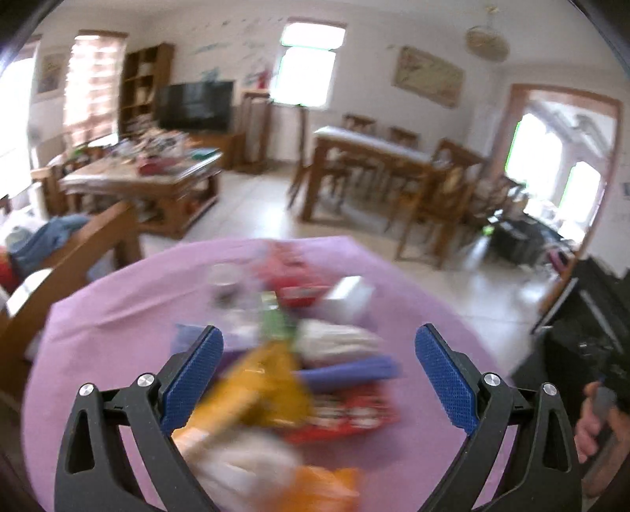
Operator: Distance of the television at pixel (195, 104) from camera < 13 ft? Write 1 for yes and 0 for no.
Robot: 1
Operator: What distance is the purple tablecloth at pixel (117, 315) from the camera at (feet)?
Robot: 0.7 ft.
Operator: Estimate the real-world distance between the red packet at pixel (347, 417) and the wooden dining table at pixel (375, 154). I need it in feet.
Robot: 6.1 ft.
Operator: Kindly provide the distance between the television at pixel (195, 104) and the spot at (382, 114). I need it in feet.
Robot: 8.5 ft.
Operator: Is the separation between the spot at (130, 232) and the camera under 6 ft? Write 1 for yes and 0 for no.
Robot: 1
Operator: Determine whether the red packet at pixel (347, 417) is positioned at a distance of less than 0.7 ft from the camera. Write 1 for yes and 0 for no.
Robot: 1
Operator: Tell me how far it is between the purple stick at pixel (350, 372) and the spot at (490, 120). I need it in feet.
Robot: 12.3 ft.
